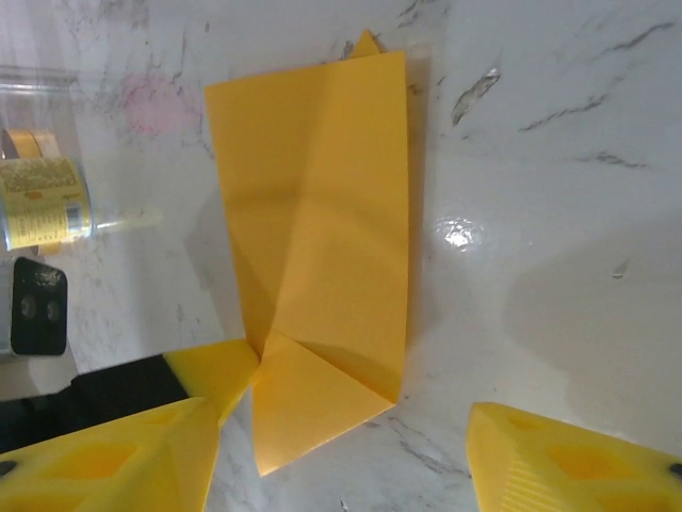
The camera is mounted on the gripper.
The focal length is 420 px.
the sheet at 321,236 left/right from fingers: 0.8 cm to the left
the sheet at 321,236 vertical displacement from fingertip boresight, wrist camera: 1.9 cm up
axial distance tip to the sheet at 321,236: 6.5 cm
